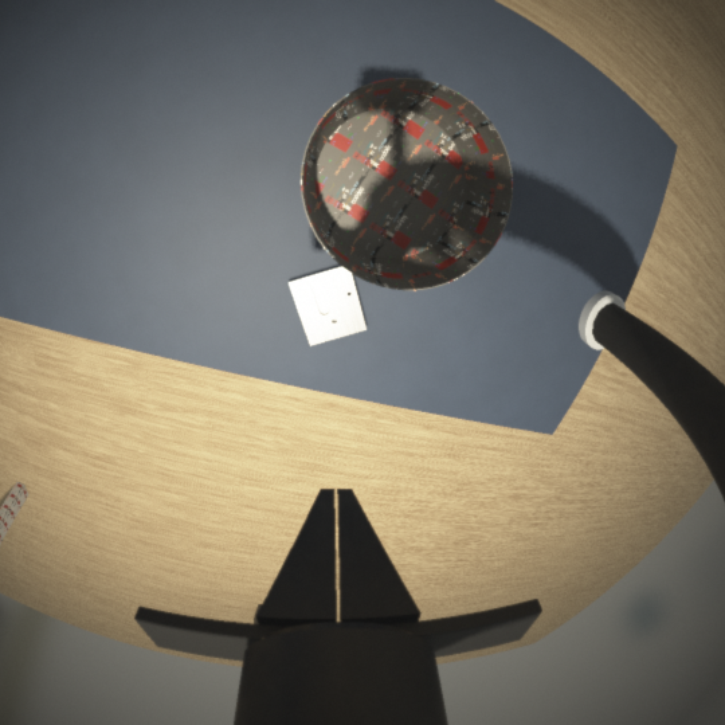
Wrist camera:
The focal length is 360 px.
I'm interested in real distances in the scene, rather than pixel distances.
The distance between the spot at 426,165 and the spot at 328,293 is 17.9 centimeters.
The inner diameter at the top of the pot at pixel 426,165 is 19.0 centimeters.
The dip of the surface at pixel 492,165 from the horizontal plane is 84 deg.
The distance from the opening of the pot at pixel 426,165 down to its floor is 7.9 centimeters.
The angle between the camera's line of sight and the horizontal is 60 deg.
